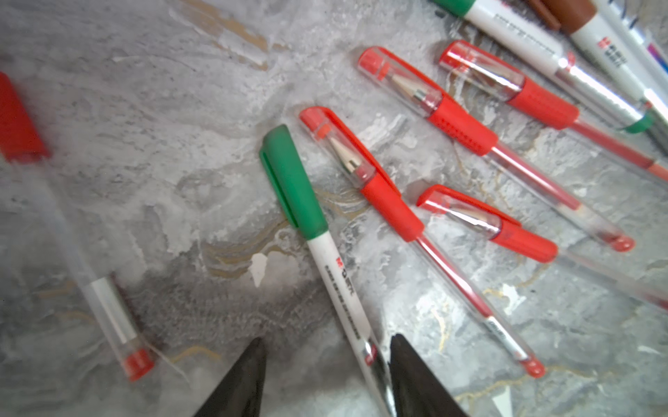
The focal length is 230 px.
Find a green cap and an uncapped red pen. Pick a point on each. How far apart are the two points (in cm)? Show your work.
Green cap: at (293, 181), depth ≈ 9.0 cm
Uncapped red pen: at (108, 313), depth ≈ 9.0 cm
Difference in the image plane ≈ 8.6 cm
Depth difference = 9.0 - 9.0 = 0.0 cm
Straight-line distance = √(difference in the image plane² + depth difference²) = √(8.6² + 0.0²) = 8.6 cm
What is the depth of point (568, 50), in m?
0.102
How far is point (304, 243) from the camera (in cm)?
10.0
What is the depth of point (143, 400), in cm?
9.4
